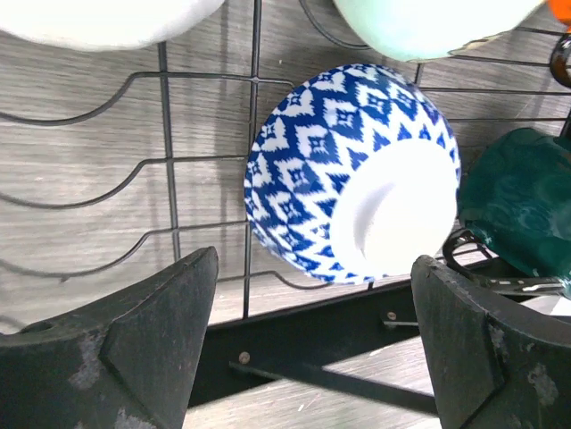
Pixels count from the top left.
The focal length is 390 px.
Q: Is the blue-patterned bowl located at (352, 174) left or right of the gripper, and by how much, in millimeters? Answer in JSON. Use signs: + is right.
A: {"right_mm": 16}
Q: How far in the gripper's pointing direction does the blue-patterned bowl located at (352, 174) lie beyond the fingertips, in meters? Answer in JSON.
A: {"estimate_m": 0.031}
